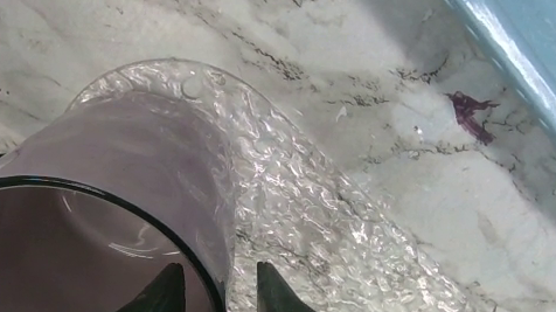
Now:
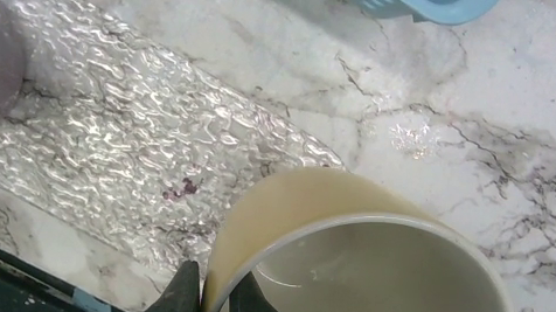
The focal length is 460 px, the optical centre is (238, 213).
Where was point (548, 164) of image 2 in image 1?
out of view
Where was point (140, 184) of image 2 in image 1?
out of view
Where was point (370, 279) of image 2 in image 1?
out of view
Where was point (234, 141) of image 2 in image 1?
out of view
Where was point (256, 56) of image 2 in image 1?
[490, 256]
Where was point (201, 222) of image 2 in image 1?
out of view
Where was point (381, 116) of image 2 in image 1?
out of view
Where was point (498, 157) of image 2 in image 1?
out of view
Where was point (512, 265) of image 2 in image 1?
out of view
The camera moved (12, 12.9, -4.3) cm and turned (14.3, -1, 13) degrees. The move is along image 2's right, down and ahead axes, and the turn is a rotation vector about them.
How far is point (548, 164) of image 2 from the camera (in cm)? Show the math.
Match in image 1: out of view, so can't triangulate
Depth by eye ≈ 26.2 cm
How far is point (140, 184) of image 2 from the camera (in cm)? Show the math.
Match in image 1: out of view, so can't triangulate
Depth by eye ≈ 26.8 cm
